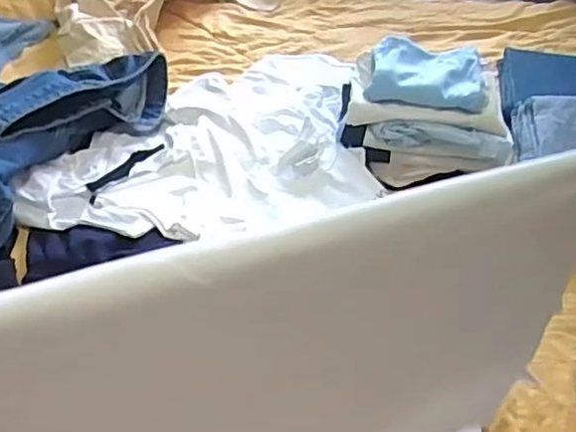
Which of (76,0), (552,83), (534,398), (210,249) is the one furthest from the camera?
(76,0)

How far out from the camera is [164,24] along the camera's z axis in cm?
135.1

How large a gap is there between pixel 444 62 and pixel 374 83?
12.9cm

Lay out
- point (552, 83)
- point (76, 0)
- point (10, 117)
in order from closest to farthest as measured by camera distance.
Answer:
point (10, 117), point (552, 83), point (76, 0)

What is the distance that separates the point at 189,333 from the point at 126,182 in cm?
65.2

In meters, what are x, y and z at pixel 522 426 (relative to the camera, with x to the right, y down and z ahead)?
(0.268, 0.241, 0.707)

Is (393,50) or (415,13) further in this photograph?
(415,13)

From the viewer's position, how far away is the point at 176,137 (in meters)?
1.048

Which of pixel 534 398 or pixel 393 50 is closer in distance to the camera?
pixel 534 398

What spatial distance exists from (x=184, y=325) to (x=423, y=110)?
2.265 ft

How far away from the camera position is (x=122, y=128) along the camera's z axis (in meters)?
1.084

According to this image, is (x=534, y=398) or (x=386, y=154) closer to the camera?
(x=534, y=398)

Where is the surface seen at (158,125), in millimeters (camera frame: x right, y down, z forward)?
(-220, -154, 1087)

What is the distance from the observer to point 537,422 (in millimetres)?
716

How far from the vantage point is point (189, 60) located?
1.286 m

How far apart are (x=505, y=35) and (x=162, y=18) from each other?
741mm

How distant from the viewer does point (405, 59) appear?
0.994 metres

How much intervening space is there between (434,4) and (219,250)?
132.3cm

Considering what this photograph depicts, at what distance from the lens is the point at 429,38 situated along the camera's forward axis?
1.312m

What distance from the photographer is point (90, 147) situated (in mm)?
1059

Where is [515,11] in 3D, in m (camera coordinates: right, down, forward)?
(0.518, -0.465, 1.409)

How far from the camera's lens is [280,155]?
101.1 cm

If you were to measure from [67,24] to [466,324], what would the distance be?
104.3 centimetres
